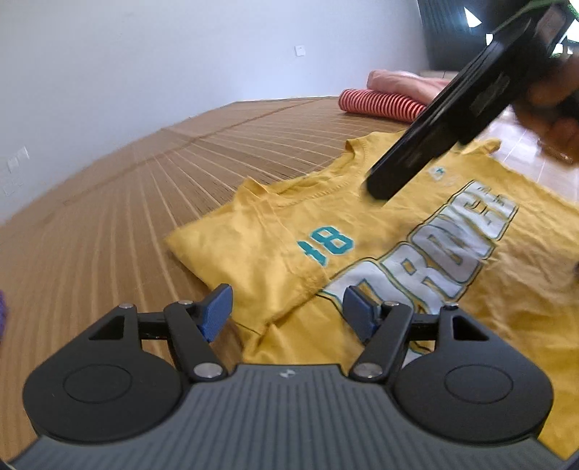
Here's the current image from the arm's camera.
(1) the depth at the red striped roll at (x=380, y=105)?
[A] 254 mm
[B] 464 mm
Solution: B
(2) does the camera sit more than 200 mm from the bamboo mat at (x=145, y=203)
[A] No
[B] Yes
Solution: B
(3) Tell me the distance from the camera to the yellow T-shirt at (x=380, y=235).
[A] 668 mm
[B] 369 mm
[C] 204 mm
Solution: C
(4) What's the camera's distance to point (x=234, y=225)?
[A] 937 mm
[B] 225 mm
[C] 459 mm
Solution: B
